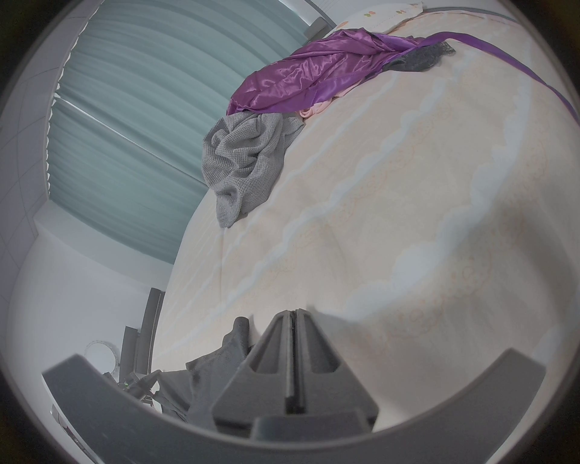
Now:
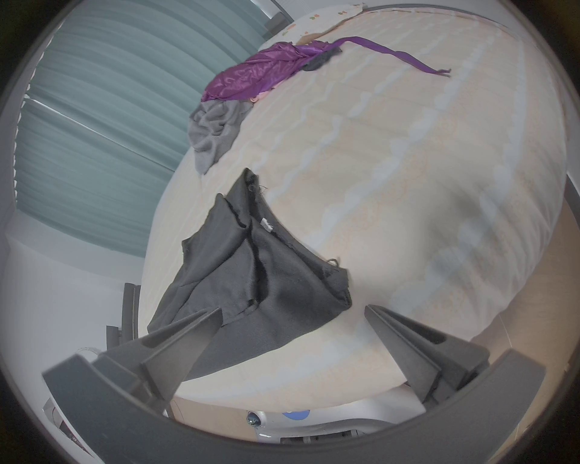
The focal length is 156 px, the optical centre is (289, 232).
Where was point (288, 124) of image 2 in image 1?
[432, 210]
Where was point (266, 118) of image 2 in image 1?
[343, 156]
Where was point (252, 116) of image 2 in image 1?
[306, 143]
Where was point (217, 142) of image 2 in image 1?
[243, 189]
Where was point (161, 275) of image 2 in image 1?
[174, 332]
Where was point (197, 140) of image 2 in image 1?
[215, 178]
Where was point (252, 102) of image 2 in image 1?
[302, 118]
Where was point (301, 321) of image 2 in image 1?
out of view
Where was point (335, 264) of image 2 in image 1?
out of view
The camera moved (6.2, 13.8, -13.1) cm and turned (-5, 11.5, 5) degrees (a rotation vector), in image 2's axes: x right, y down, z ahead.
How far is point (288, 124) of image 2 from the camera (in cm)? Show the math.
Match in image 1: (432, 210)
Lens distortion: too large to triangulate
Depth by eye ≈ 20.7 cm
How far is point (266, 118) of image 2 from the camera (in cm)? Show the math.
Match in image 1: (343, 156)
Lens distortion: too large to triangulate
Depth by eye ≈ 26.5 cm
